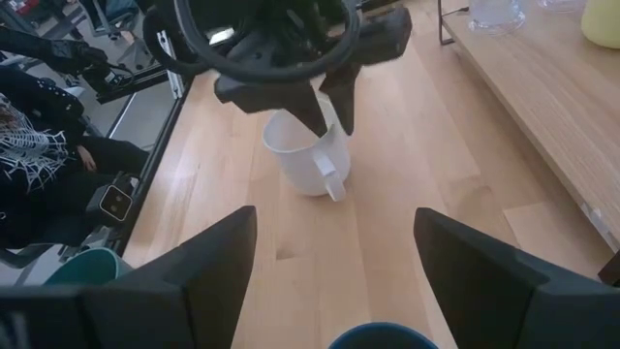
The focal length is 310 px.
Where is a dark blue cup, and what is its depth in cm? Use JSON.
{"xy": [375, 334], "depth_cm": 17.9}
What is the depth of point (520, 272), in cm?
6.3
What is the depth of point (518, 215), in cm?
29.1
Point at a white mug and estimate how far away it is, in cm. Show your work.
Position in the image: (313, 156)
Edge pixels: (281, 167), (345, 140)
Apparent size = sqrt((345 - 281)^2 + (167 - 140)^2) = 69 px
Physical size: about 7.8 cm
Distance from the camera = focal length * physical size / apparent size = 310 * 7.8 / 69 = 35.0 cm
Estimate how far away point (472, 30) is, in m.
0.426
